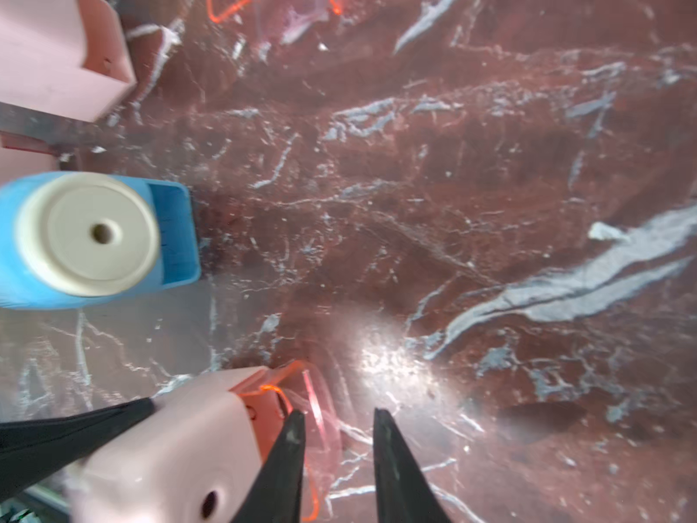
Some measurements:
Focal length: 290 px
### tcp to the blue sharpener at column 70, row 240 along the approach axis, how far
Approximately 4.2 centimeters.

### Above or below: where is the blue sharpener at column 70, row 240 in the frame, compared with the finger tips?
Above.

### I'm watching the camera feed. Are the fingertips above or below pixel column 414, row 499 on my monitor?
Above.

